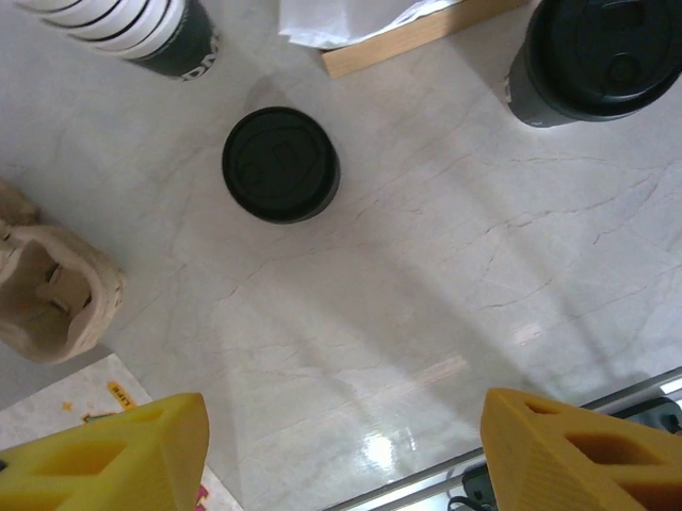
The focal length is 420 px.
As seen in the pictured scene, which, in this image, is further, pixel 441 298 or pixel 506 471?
pixel 441 298

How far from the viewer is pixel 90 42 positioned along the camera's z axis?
0.845 feet

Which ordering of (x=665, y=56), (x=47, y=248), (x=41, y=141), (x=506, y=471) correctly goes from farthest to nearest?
1. (x=41, y=141)
2. (x=47, y=248)
3. (x=665, y=56)
4. (x=506, y=471)

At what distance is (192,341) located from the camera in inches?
16.15

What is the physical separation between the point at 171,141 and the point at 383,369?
29.1 cm

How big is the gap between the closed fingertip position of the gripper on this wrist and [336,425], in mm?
335

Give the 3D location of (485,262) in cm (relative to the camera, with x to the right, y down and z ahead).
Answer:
(13.2, 0.5, 36.9)

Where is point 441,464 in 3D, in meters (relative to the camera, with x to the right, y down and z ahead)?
(0.101, 0.198, 0.396)

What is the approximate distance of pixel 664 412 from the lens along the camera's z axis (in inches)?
14.25

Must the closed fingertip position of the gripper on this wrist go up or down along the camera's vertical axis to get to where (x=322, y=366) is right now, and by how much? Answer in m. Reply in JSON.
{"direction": "down", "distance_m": 0.069}

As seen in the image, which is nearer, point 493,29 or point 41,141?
point 493,29

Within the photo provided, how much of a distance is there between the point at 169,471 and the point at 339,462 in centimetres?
37.1

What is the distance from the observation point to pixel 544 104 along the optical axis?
25.6cm

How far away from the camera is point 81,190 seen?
405 mm

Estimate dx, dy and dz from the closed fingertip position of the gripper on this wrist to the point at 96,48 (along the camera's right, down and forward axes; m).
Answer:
(-0.157, -0.170, 0.176)

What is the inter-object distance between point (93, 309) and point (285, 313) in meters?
0.162

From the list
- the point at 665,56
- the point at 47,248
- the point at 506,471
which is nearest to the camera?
the point at 506,471

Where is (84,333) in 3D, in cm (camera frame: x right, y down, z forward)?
(-21.0, 6.4, 34.8)

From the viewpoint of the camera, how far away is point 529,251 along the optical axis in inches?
14.30

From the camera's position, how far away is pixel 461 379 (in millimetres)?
383

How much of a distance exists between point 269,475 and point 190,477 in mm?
378

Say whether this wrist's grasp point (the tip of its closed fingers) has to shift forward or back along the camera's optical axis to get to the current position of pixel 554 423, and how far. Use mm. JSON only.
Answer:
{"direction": "back", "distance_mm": 21}

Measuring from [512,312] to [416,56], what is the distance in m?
0.238

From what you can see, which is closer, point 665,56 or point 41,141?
point 665,56

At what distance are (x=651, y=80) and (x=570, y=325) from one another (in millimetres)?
212

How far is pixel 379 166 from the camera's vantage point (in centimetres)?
37.0

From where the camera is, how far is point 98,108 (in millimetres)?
394
